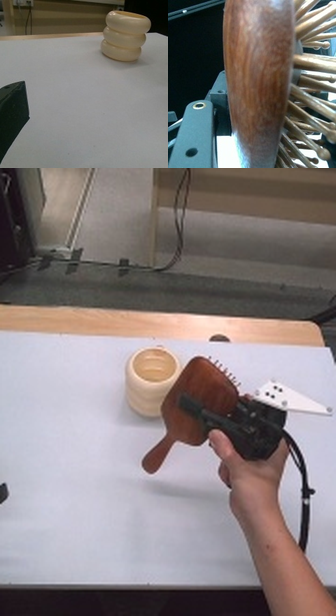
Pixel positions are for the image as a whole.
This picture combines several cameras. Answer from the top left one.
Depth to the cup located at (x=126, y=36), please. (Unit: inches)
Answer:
Maybe 13.1 in.
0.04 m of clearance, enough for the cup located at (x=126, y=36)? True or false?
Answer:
False.
